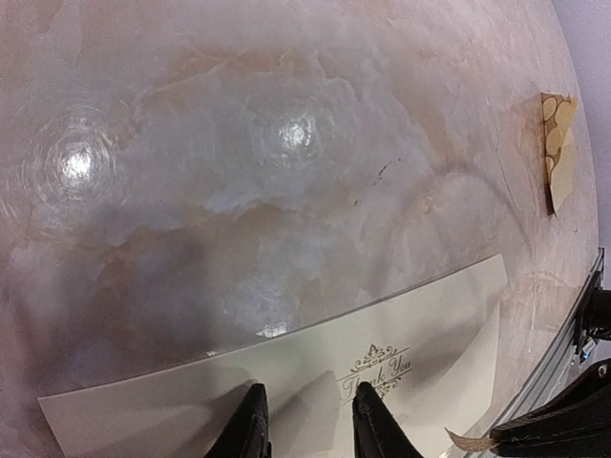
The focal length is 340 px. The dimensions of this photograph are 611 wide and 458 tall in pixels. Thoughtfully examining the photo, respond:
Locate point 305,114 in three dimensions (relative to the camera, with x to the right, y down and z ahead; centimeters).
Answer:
(-0.1, -3.8, 10.7)

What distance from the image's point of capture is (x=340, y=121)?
116 millimetres

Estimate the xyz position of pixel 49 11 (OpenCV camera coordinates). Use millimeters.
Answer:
(-72, -61, 61)

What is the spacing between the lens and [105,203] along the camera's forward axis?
0.244 ft

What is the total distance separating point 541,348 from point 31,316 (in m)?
0.363

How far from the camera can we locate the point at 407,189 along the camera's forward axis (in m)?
0.135

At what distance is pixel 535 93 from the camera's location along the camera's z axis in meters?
0.248

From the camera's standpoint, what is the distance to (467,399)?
0.169 metres

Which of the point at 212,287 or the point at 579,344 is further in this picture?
the point at 579,344

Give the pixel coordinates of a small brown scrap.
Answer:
[468,440]

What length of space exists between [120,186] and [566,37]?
2.572 feet

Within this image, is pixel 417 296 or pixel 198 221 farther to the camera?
pixel 417 296

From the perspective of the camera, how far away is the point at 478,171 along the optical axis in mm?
171

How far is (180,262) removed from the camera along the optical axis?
86 millimetres

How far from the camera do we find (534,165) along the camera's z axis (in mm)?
230

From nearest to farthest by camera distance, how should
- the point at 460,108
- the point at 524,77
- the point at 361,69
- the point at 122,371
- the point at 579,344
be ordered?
the point at 122,371, the point at 361,69, the point at 460,108, the point at 524,77, the point at 579,344

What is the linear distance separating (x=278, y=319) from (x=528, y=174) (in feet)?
0.746

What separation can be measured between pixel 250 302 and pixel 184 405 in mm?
37
